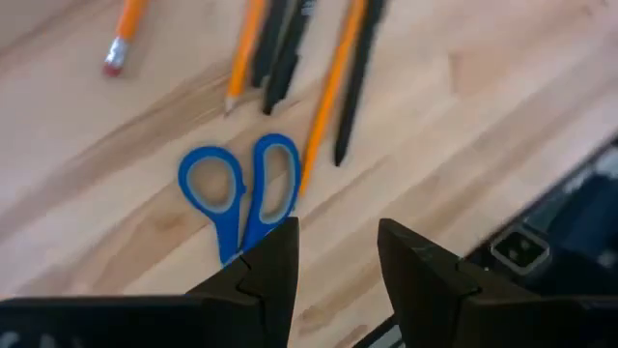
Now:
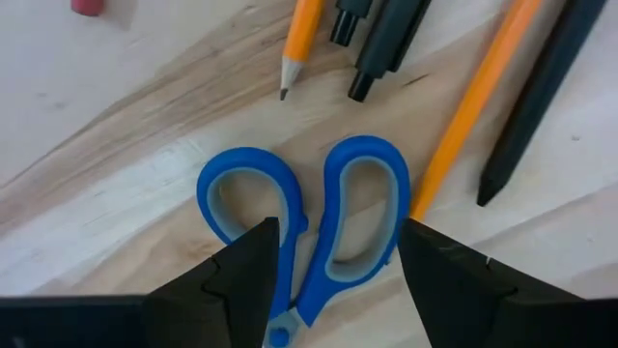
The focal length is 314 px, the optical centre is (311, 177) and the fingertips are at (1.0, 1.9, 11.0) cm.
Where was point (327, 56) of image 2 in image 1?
[249, 93]
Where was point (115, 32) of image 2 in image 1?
[126, 85]
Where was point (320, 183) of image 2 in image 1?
[250, 163]
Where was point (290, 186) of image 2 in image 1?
[235, 165]
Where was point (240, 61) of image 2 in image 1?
[202, 97]
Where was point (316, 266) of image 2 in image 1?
[253, 216]
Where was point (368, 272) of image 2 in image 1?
[283, 215]
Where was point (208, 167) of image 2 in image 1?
[185, 159]
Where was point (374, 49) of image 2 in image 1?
[273, 89]
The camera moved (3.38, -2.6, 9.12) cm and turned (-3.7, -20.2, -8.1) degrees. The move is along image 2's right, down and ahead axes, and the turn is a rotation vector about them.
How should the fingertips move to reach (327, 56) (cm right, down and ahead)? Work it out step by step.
In image 1: (249, 93)
Lens distortion: small
With the camera's turn undone = (249, 93) rotated by (3.7, 20.2, 8.1) degrees = (375, 71)
Disparity in x = 375 - 327 = 48 px
Pixels from centre = 375 - 311 = 64 px
Depth = (focal length · move right - pixels from centre · move ahead) / disparity = (314 · 3.38 - 64 · 9.12) / 48 = (1061.32 - 583.68) / 48 = 477.64 / 48 = 10.0 cm
Right of the camera = (x - centre x) · depth / focal length = (327 - 311) · 10.0 / 314 = 0.5 cm
Down from the camera = (y - centre y) · depth / focal length = (56 - 177) · 10.0 / 314 = -3.9 cm
Offset = (right, down, depth) - fingertips = (0.5, -3.9, 10.0) - (1.0, 1.9, 11.0) = (-0.5, -5.8, -1.0) cm
If I closed now, would that point be between the fingertips? no
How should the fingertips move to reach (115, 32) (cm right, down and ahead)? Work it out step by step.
In image 1: (126, 85)
Lens distortion: small
With the camera's turn undone = (126, 85) rotated by (3.7, 20.2, 8.1) degrees = (265, 59)
Disparity in x = 265 - 115 = 150 px
Pixels from centre = 265 - 311 = -46 px
Depth = (focal length · move right - pixels from centre · move ahead) / disparity = (314 · 3.38 - (-46) · 9.12) / 150 = (1061.32 - (-419.52)) / 150 = 1480.84 / 150 = 9.9 cm
Right of the camera = (x - centre x) · depth / focal length = (115 - 311) · 9.9 / 314 = -6.2 cm
Down from the camera = (y - centre y) · depth / focal length = (32 - 177) · 9.9 / 314 = -4.6 cm
Offset = (right, down, depth) - fingertips = (-6.2, -4.6, 9.9) - (1.0, 1.9, 11.0) = (-7.2, -6.5, -1.1) cm
If I closed now, would that point be between the fingertips? no
